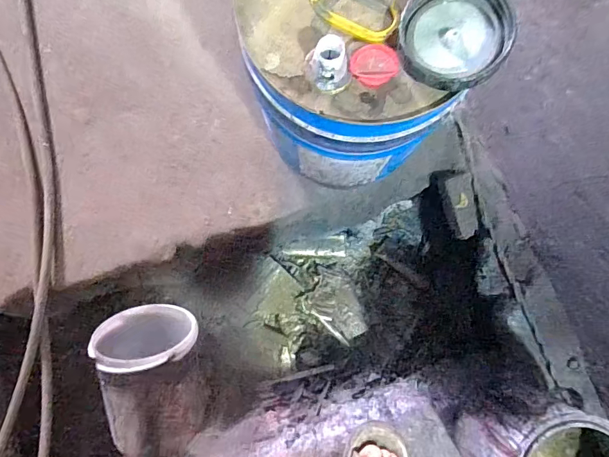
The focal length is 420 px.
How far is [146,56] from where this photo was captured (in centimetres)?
78.3

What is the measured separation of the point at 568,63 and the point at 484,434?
1.604 feet

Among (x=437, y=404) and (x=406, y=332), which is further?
(x=406, y=332)

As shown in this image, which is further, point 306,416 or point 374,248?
point 374,248

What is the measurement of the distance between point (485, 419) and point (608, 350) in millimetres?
216

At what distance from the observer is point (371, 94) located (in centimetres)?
40.1

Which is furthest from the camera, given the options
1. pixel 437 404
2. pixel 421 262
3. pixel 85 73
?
pixel 421 262

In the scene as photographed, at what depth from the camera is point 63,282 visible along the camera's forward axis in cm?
74.4

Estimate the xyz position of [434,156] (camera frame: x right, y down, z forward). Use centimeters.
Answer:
(24.2, -13.3, 78.3)

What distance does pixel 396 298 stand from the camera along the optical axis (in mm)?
958

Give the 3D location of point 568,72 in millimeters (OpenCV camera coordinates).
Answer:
(310, -183, 495)

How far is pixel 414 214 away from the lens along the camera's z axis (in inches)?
40.29

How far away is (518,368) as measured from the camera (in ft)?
2.356

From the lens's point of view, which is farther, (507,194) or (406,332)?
(406,332)

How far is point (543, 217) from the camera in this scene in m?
0.663

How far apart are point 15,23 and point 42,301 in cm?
52.1

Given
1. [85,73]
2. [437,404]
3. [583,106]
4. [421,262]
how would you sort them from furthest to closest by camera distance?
1. [421,262]
2. [85,73]
3. [437,404]
4. [583,106]

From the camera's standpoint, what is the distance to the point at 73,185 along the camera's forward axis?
75.6cm

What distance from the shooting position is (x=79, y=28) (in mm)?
783

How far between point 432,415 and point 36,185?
789mm

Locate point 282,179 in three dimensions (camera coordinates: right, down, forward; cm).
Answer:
(-3.8, -8.6, 74.2)

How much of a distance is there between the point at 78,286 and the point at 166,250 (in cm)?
17.7

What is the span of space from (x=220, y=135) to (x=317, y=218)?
0.762 feet
